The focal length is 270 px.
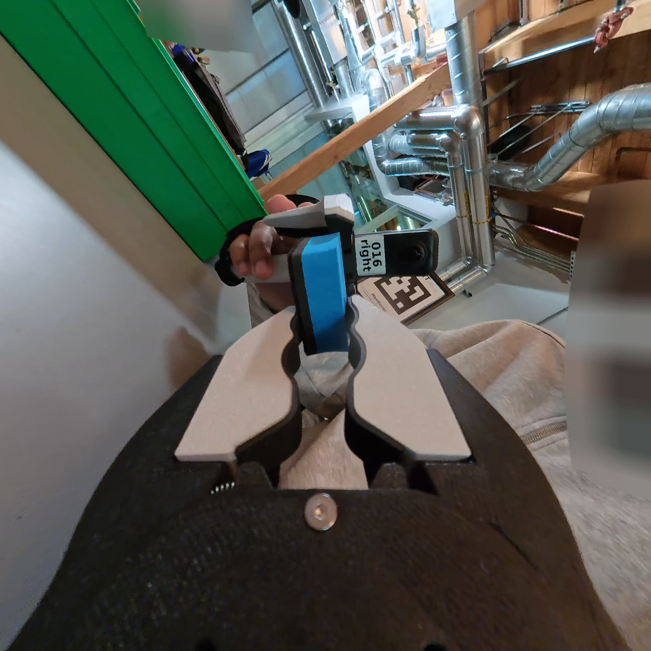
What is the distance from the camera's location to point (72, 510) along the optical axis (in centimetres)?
9.5

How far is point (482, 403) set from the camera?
75mm

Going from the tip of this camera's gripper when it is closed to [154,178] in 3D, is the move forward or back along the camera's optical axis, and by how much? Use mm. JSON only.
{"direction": "forward", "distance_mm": 146}

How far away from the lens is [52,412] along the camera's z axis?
0.346ft

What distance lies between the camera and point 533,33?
6.649 feet

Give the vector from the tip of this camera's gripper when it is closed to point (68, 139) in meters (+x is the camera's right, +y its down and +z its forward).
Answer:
(-0.213, -0.146, 0.084)

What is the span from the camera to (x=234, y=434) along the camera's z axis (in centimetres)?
6.8

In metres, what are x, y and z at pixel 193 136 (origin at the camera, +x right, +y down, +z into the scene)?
(-0.133, -0.190, 0.275)

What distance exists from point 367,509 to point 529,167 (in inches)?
119.23

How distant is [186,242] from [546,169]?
8.881 feet

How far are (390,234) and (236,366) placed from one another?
0.731 ft

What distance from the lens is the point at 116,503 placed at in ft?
0.180

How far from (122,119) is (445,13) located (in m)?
2.861

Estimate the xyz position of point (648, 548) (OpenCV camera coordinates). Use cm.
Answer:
(24.0, 16.5, 20.3)

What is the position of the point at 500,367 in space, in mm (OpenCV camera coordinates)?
(236, 56, 367)

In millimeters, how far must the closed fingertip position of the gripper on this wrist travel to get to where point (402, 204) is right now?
4325

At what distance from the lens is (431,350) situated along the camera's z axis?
9.6 centimetres

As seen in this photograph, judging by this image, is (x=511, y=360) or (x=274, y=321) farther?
(x=511, y=360)

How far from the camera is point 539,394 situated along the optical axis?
321 mm

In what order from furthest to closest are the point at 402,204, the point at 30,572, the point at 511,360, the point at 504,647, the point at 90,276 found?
the point at 402,204, the point at 511,360, the point at 90,276, the point at 30,572, the point at 504,647

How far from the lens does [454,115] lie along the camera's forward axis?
7.286 ft

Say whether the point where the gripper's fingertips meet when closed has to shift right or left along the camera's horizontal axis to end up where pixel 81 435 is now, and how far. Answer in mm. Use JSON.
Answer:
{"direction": "left", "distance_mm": 97}

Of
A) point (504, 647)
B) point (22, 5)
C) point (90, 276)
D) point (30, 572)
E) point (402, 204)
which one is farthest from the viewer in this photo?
point (402, 204)

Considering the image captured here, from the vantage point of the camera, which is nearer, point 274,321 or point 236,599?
point 236,599

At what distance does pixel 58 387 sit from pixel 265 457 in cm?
10.5

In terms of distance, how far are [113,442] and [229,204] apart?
0.270m

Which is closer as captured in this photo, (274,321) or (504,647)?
(504,647)
